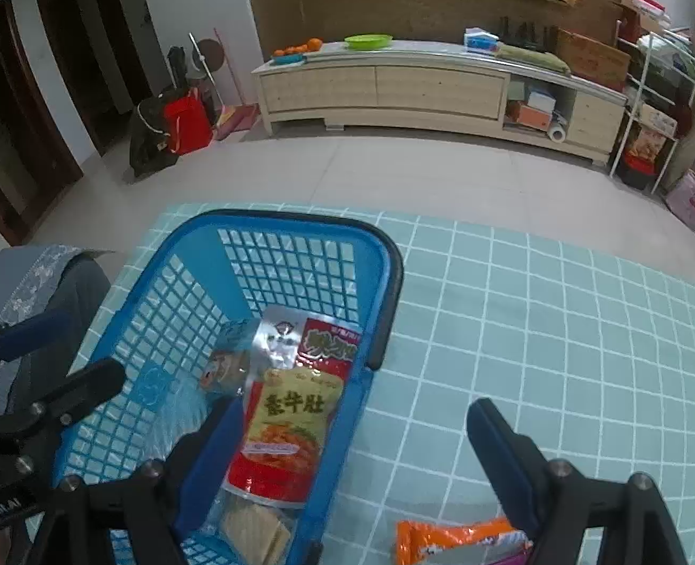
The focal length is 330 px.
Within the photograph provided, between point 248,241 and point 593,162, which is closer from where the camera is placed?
point 248,241

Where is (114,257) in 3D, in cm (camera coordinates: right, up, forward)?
(-54.7, 7.3, 62.4)

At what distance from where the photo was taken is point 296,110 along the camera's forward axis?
1.385 meters

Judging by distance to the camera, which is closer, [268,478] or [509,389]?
[268,478]

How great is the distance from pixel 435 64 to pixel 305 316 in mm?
1289

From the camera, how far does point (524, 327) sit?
10.91 inches

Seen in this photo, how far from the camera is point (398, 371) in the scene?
0.875 ft

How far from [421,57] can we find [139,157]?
1.472 m

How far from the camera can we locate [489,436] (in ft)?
0.278

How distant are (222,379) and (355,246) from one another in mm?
144

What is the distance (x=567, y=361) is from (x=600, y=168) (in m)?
1.524

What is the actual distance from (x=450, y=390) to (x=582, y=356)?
5.62 inches

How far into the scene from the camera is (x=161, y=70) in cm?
221.7

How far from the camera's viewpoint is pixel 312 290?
0.252 meters

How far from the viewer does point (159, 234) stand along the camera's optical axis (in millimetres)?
435

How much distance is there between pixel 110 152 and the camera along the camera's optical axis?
2.076 meters

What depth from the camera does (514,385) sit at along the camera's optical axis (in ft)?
0.801

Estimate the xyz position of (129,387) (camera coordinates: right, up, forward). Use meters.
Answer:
(-0.160, -0.072, 0.190)

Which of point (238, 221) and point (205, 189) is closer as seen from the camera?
point (238, 221)

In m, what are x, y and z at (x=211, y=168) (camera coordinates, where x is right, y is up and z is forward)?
(-0.659, 0.567, 1.419)

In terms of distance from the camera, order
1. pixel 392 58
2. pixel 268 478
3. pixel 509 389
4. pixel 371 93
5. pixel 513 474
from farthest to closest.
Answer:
pixel 371 93
pixel 392 58
pixel 509 389
pixel 268 478
pixel 513 474

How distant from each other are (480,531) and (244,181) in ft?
4.536

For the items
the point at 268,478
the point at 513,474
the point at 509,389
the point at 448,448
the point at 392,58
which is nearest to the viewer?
the point at 513,474
